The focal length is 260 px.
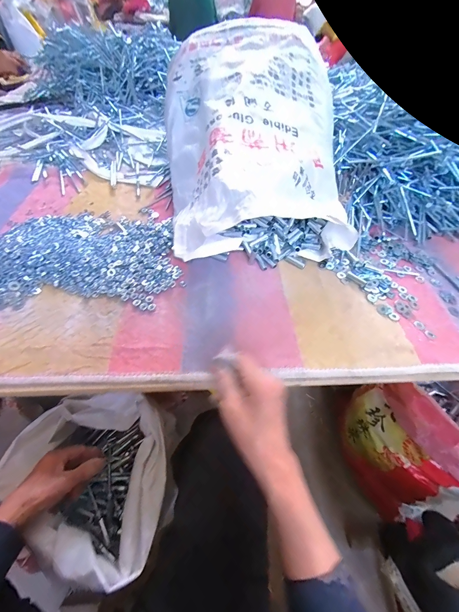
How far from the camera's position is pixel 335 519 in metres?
0.684

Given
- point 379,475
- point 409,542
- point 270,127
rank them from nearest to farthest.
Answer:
point 409,542, point 270,127, point 379,475

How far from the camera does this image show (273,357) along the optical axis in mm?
428

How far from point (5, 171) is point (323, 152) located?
0.848 meters

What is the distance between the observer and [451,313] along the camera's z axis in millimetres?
505

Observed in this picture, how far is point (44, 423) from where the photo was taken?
1.530ft

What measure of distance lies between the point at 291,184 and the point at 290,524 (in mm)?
507

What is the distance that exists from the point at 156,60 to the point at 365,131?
0.923 m

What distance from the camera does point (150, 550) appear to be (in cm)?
36.7

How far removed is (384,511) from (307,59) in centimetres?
119.0

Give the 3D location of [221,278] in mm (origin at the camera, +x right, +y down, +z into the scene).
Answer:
(-15, -57, 531)

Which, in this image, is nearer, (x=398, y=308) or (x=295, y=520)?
(x=295, y=520)

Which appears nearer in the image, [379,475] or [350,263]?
[350,263]

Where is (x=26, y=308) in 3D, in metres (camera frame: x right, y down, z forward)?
(-0.352, 0.005, 0.452)

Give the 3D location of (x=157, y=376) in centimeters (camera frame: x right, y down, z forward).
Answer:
(-10.9, 10.6, 39.3)

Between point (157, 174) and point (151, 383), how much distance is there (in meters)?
0.619

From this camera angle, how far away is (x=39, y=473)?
0.374m

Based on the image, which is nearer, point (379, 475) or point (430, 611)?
point (430, 611)

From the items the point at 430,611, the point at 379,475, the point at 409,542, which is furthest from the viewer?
the point at 379,475

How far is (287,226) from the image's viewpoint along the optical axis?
0.601m

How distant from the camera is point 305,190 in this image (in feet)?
1.809

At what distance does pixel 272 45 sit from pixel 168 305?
2.475 feet

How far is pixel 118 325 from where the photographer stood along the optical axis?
44.4 cm
